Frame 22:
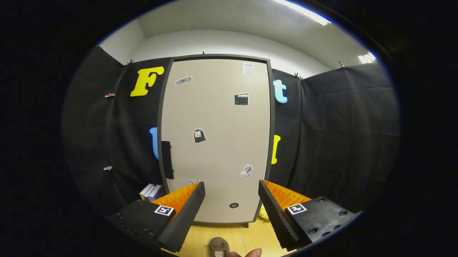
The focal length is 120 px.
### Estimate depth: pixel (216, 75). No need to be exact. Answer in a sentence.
That's 324 millimetres.

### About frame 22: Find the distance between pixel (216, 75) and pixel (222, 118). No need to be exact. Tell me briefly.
Just about 161 millimetres.

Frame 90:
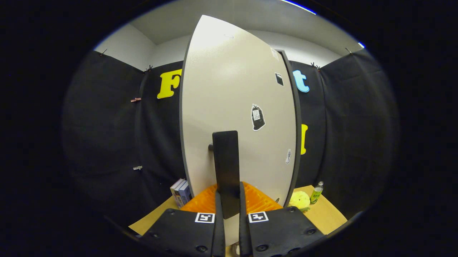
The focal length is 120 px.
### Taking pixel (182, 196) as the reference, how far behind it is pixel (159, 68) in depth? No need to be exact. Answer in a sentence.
It's 304 millimetres deeper.

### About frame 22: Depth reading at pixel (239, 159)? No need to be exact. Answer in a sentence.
Its depth is about 358 millimetres.

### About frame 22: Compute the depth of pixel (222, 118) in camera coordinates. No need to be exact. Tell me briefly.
Close to 339 millimetres.

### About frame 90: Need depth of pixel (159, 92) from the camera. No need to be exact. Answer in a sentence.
It's about 811 millimetres away.

